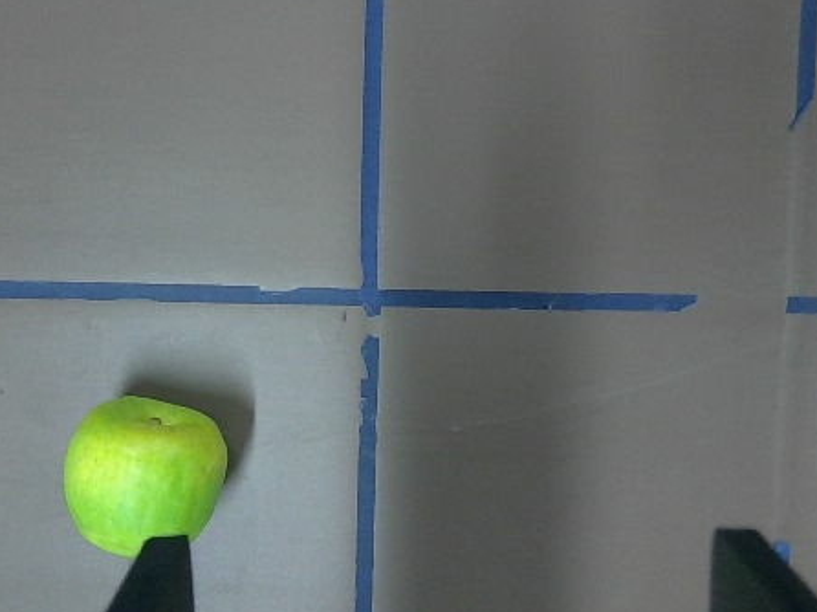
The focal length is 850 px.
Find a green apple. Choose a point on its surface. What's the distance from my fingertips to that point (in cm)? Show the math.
Where the fingertips would meet: pixel (446, 550), depth ≈ 16.0 cm
Green apple: pixel (145, 460), depth ≈ 41.8 cm
Forward = object depth - fingertip depth = 41.8 - 16.0 = 25.8 cm
Right of the fingertips ≈ -12.8 cm
Down from the fingertips ≈ 4.8 cm
Total distance = √(forward² + right² + down²) = √(25.8² + (-12.8)² + 4.8²) = 29.2 cm
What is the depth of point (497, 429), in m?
0.485
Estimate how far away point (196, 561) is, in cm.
48.9
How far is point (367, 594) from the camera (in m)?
0.489
